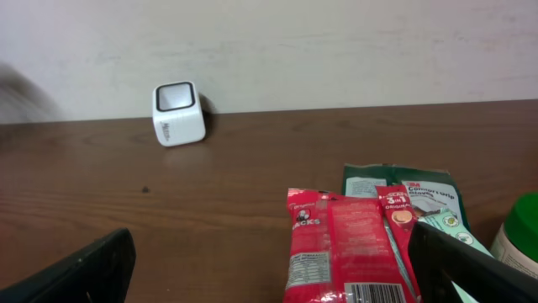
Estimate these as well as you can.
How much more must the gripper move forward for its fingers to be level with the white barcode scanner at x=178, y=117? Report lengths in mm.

387 millimeters

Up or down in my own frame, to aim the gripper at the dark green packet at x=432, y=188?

down

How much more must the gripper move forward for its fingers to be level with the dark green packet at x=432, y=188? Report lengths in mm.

213 millimeters

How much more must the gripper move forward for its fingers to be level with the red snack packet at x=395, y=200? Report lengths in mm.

161 millimeters

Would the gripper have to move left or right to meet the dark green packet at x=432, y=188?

right

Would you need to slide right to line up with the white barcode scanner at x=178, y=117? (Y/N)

N

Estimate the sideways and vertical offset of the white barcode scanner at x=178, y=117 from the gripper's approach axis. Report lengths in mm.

left by 157 millimeters, down by 75 millimeters

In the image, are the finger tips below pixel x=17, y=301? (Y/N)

N

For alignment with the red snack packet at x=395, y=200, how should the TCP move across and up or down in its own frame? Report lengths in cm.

right by 13.1 centimeters, down by 9.1 centimeters

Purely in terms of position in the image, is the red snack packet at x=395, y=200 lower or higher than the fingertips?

higher

